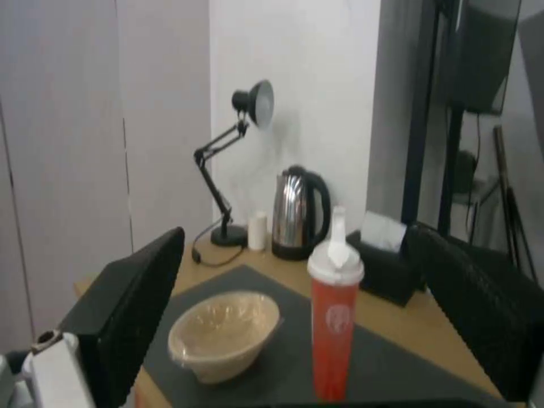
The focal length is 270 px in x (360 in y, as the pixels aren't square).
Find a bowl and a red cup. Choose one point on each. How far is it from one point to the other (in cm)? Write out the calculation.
Bowl: pixel (224, 334), depth ≈ 55.7 cm
Red cup: pixel (335, 318), depth ≈ 42.3 cm
Gap in the image plane ≈ 20.6 cm
Depth gap = 55.7 - 42.3 = 13.4 cm
Straight-line distance = √(gap in the image plane² + depth gap²) = √(20.6² + 13.4²) = 24.6 cm
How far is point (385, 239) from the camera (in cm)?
78.7
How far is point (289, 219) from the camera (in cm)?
93.1
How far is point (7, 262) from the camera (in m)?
1.101
